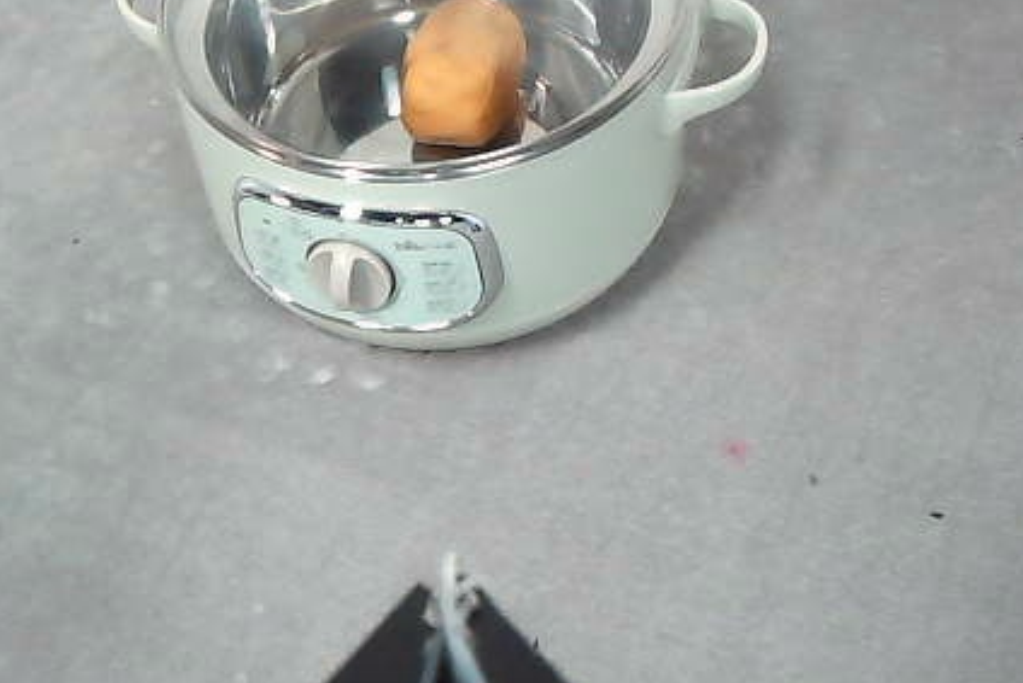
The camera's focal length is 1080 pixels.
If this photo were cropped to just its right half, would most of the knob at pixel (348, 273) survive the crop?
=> no
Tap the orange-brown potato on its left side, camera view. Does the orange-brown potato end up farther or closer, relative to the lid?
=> farther
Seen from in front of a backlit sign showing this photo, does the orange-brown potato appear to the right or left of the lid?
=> right
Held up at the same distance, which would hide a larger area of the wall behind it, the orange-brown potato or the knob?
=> the orange-brown potato
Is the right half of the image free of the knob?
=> yes
